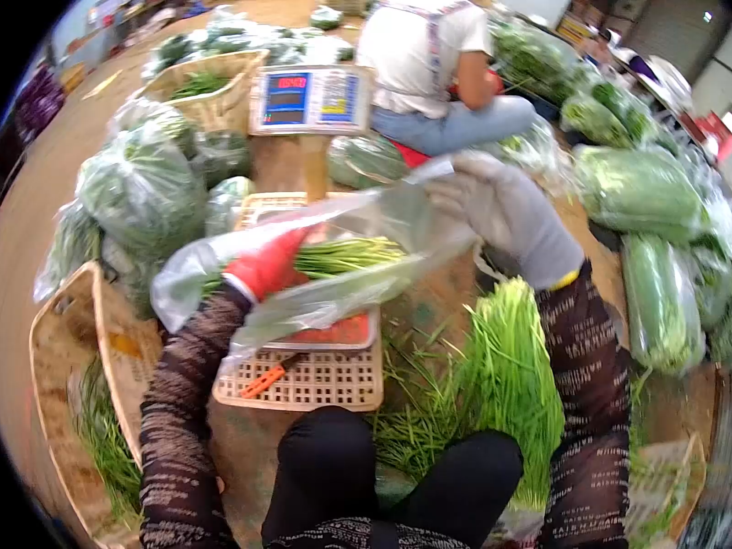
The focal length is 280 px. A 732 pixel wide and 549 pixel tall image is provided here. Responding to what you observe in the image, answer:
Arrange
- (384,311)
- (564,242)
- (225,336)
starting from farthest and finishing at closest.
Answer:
(384,311), (225,336), (564,242)

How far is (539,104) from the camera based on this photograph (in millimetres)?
1424

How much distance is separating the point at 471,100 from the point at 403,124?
0.721ft

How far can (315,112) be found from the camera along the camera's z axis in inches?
18.67

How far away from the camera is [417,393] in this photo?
71.8 cm

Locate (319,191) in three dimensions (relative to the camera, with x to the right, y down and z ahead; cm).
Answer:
(-12.1, -20.9, 68.5)

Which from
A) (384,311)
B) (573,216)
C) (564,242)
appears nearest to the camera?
(564,242)

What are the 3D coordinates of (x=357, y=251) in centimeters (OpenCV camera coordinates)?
(-1.7, -4.3, 52.8)

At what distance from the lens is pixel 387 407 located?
0.699m

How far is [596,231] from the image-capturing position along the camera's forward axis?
95.2 centimetres

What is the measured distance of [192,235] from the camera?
0.616 metres

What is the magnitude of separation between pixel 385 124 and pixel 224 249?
67.4cm

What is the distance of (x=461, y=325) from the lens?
821 millimetres

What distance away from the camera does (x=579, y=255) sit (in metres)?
0.192

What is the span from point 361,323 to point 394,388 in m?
0.301

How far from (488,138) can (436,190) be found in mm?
800

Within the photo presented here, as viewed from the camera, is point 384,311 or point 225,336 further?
point 384,311

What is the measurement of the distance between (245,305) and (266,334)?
3.38 inches

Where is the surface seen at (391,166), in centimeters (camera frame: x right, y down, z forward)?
(7.8, -35.2, 86.9)

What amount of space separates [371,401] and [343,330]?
0.175 metres

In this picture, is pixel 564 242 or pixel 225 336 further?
pixel 225 336

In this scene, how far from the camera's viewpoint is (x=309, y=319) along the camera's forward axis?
364 mm

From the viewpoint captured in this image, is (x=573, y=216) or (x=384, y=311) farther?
(x=573, y=216)
